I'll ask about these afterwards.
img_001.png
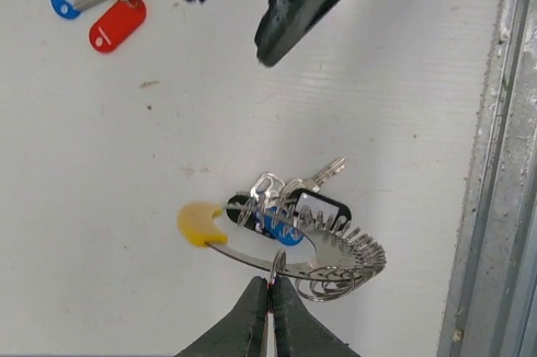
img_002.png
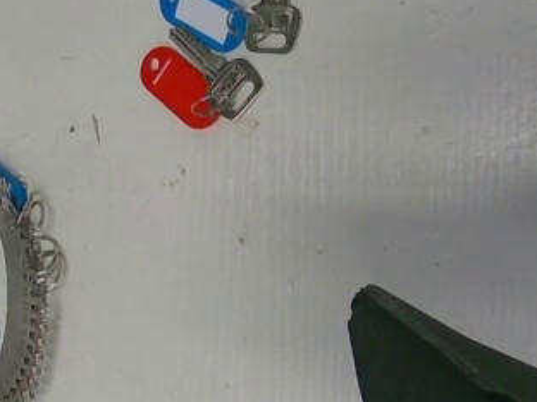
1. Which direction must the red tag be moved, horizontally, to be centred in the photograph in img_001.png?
Right
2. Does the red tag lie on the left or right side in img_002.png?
Left
